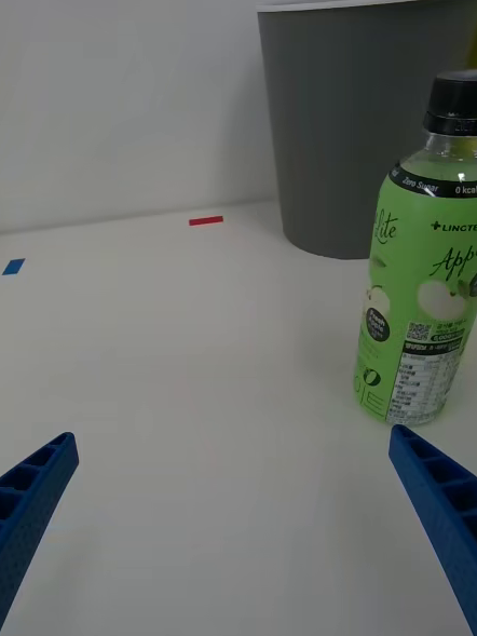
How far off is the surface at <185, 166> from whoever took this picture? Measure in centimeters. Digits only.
55.1
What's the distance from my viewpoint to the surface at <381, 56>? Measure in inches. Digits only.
12.8
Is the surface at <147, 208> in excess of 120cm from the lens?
no
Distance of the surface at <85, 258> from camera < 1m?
yes
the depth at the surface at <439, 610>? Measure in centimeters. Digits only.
20.1
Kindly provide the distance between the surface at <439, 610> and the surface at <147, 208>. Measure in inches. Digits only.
20.7
